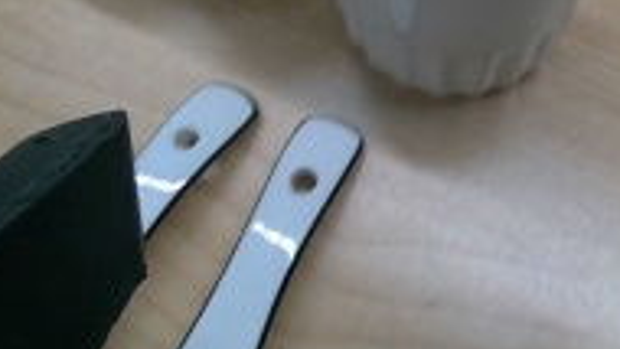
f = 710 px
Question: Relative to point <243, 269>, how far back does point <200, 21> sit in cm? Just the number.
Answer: 4

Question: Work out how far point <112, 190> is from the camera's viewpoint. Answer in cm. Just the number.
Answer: 9

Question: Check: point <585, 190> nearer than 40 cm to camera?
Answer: Yes

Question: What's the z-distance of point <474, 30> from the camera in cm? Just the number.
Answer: 15

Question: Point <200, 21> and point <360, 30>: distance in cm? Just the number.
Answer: 5

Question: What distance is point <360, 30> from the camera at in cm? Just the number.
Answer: 17

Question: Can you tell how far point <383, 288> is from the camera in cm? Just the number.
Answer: 17

